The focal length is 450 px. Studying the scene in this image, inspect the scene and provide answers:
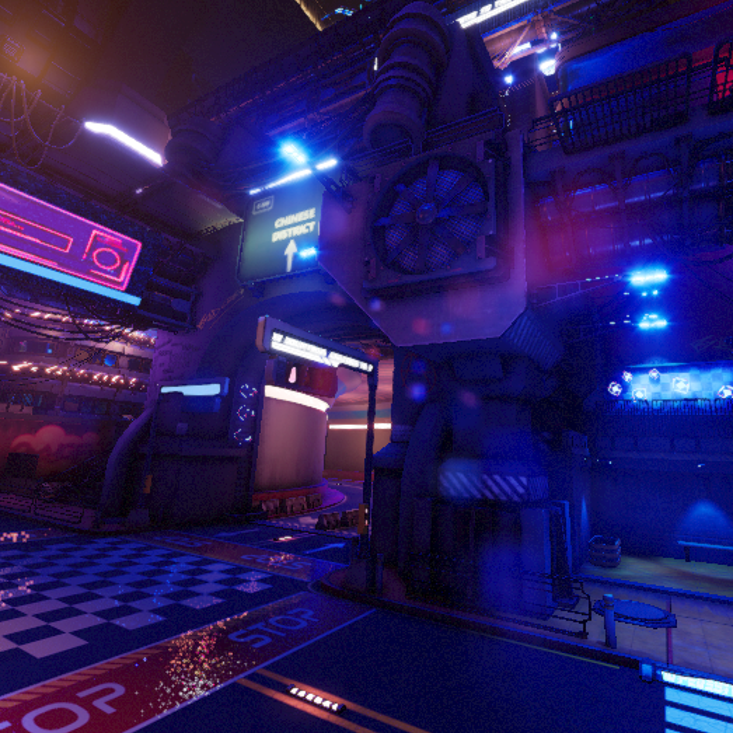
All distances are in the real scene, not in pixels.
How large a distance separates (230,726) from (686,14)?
4578 centimetres

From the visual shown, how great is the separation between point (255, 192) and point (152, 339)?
95.7 feet

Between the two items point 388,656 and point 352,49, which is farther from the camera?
point 352,49

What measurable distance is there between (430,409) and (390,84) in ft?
45.4

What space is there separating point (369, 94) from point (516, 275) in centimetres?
1445

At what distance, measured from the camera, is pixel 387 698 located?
834 centimetres

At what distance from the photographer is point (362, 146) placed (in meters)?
23.4

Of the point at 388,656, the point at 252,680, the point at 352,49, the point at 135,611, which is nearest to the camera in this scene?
the point at 252,680

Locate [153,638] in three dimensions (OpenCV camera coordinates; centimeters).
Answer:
(-471, 602, 1073)

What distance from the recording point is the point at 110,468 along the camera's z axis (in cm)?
2643

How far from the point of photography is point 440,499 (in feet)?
47.6

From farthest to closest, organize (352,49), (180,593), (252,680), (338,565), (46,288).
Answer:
(352,49)
(46,288)
(338,565)
(180,593)
(252,680)

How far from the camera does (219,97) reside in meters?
55.5

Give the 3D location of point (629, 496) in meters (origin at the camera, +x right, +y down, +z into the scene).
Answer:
(12.48, 6.08, 20.77)

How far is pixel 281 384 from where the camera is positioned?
11.6 m

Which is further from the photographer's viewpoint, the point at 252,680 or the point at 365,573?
the point at 365,573

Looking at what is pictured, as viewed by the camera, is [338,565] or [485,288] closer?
[485,288]

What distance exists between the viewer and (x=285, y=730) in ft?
24.2

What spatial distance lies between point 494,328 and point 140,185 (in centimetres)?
1843

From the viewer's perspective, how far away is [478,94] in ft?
74.7

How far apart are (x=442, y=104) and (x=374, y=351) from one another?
1621cm

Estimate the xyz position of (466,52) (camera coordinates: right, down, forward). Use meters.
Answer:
(5.37, -16.84, 22.74)

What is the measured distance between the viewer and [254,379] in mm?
30137
